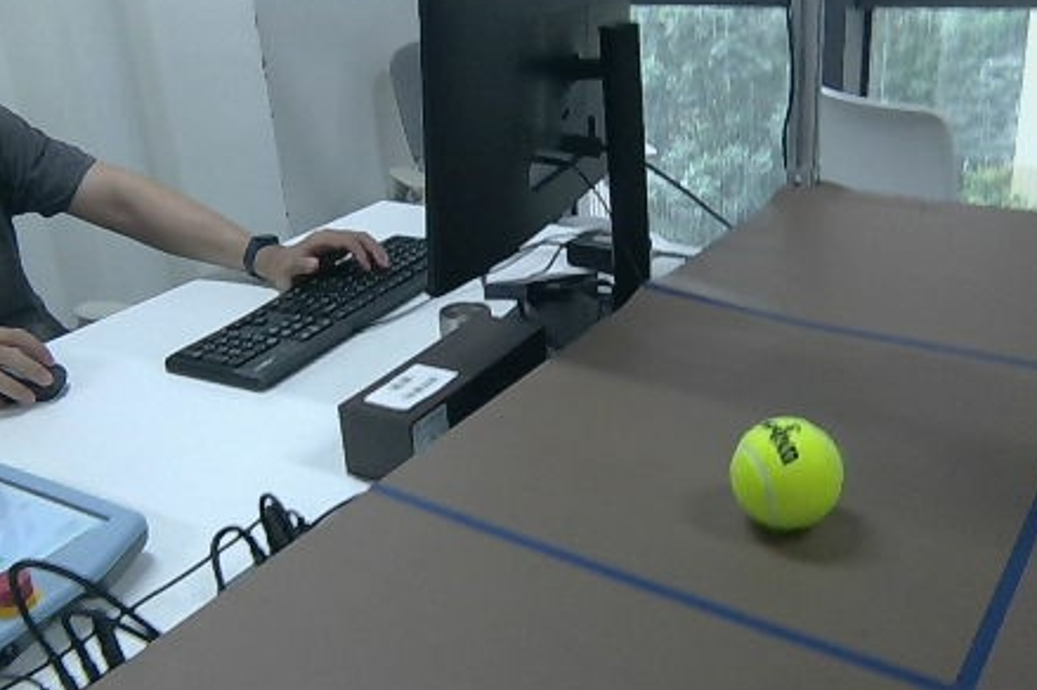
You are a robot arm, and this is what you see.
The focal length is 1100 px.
The width of the ball @ (787,461) is 7 cm.
